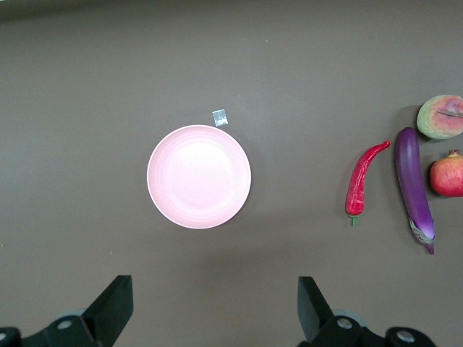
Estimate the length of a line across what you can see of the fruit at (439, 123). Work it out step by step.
Actual span ≈ 7.9 cm
Edges: (439, 95), (439, 139)
Apparent span = 139 - 95 = 44 px
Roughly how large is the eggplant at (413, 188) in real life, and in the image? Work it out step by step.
Actual span ≈ 23.3 cm
Edges: (402, 129), (424, 245)
Apparent span = sqrt((424 - 402)^2 + (245 - 129)^2) = 118 px
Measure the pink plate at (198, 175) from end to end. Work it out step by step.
Actual span ≈ 20.0 cm
Edges: (198, 125), (198, 228)
Apparent span = 228 - 125 = 103 px
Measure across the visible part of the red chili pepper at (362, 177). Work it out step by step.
Actual span ≈ 14.4 cm
Edges: (348, 213), (376, 145)
Apparent span = sqrt((376 - 348)^2 + (213 - 145)^2) = 74 px
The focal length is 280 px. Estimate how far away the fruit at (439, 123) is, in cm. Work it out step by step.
Depth = focal length * actual span / apparent span = 280 * 7.9 / 44 = 50.3 cm
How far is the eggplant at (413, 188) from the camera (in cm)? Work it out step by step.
Depth = focal length * actual span / apparent span = 280 * 23.3 / 118 = 55.3 cm
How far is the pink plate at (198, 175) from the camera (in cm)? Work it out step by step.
Depth = focal length * actual span / apparent span = 280 * 20.0 / 103 = 54.4 cm
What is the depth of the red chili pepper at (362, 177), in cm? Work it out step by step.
Depth = focal length * actual span / apparent span = 280 * 14.4 / 74 = 54.5 cm
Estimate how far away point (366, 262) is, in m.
0.57
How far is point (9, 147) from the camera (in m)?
0.56
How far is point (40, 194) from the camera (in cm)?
56.5
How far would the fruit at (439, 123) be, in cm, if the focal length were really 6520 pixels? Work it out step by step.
Depth = focal length * actual span / apparent span = 6520 * 7.9 / 44 = 1170.6 cm
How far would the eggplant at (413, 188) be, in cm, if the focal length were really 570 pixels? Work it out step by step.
Depth = focal length * actual span / apparent span = 570 * 23.3 / 118 = 112.6 cm
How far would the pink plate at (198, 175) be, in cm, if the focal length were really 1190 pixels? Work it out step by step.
Depth = focal length * actual span / apparent span = 1190 * 20.0 / 103 = 231.1 cm
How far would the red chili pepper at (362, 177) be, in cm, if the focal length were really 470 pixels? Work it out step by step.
Depth = focal length * actual span / apparent span = 470 * 14.4 / 74 = 91.5 cm
